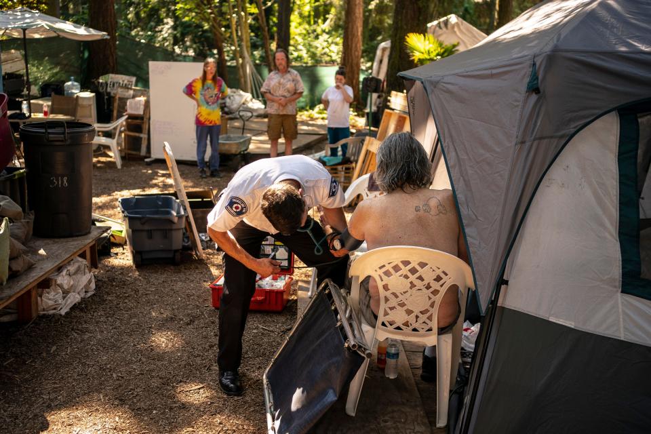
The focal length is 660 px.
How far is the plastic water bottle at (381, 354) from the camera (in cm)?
385.9
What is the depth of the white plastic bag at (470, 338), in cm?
425.4
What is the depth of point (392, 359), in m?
3.740
